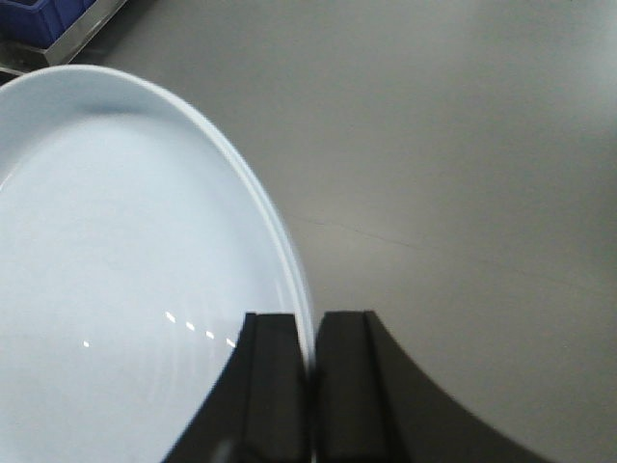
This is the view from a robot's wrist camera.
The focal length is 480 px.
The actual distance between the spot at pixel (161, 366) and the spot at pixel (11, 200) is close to eight centimetres.
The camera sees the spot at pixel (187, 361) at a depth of fourteen centimetres.
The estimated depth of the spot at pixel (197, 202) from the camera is fourteen centimetres.
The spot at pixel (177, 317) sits fourteen centimetres from the camera.
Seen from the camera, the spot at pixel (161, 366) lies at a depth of fourteen centimetres.
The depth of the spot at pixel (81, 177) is sixteen centimetres.
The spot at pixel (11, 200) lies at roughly seventeen centimetres from the camera.
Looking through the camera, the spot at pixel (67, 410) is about fifteen centimetres away.
